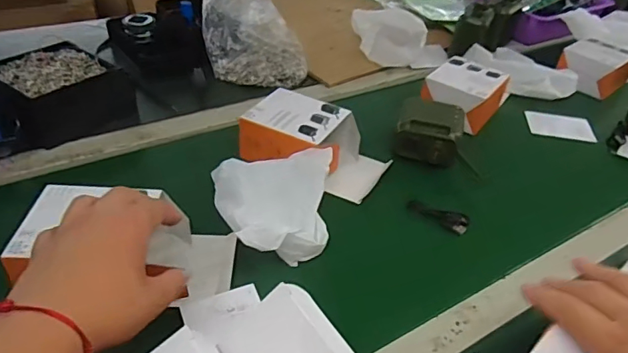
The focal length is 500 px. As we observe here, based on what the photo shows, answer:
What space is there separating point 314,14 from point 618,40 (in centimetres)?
61.5

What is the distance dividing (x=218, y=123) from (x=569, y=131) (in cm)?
55.0

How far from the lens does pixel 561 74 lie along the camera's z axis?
2.781ft

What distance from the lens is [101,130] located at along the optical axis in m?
0.701

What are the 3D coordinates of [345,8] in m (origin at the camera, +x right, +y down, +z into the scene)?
(0.074, -0.384, 1.142)

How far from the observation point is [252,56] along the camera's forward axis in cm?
83.3

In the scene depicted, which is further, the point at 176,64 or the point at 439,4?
the point at 439,4

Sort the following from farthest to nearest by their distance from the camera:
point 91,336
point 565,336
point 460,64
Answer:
point 460,64 > point 565,336 > point 91,336

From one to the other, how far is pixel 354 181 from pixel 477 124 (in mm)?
246

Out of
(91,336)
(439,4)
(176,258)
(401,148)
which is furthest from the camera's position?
(439,4)

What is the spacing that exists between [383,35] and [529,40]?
0.344 m

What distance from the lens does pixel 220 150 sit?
2.820 ft

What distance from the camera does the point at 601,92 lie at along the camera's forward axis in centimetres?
87.6

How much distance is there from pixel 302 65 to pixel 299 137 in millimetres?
287

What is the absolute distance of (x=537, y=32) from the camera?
100.0cm

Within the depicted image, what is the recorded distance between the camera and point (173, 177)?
32.65 inches

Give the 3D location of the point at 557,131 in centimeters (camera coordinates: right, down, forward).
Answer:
(39.2, -7.3, 78.8)

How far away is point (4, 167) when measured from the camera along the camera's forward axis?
2.002 ft

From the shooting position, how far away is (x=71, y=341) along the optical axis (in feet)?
0.863

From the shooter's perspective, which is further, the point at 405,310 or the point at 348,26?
the point at 348,26

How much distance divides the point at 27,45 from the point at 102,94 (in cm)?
18.9

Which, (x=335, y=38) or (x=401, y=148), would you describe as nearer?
(x=401, y=148)

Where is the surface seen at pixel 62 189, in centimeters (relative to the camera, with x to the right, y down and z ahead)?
(-24.7, 1.3, 49.7)
